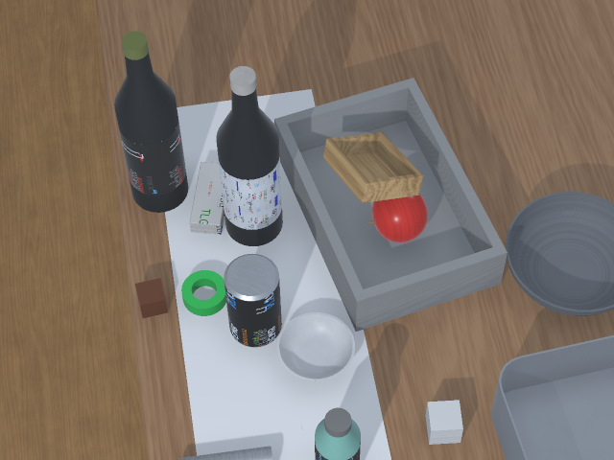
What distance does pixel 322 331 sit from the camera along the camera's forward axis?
170.9cm

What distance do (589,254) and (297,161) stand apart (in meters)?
0.397

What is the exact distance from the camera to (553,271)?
1759 mm

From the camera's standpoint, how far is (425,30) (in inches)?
78.53

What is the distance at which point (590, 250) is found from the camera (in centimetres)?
177.6

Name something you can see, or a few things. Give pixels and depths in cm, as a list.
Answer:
- bottle [150,131]: 167.5 cm
- can [253,300]: 160.7 cm

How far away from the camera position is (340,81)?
6.373 feet

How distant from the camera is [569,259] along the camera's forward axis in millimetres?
1770

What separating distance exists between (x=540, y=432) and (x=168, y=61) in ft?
2.488

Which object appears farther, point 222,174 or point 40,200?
point 40,200

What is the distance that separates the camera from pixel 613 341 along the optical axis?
1622 mm

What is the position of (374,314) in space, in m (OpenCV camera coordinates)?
(0.084, 0.106, 1.699)

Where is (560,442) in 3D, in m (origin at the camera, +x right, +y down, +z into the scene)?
(0.303, 0.253, 1.629)

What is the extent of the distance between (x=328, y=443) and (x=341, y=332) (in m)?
0.211

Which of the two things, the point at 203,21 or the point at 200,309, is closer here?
the point at 200,309

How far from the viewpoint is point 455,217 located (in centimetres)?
180.8

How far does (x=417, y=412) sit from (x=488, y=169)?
38.1 cm

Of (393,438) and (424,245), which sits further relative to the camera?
(424,245)
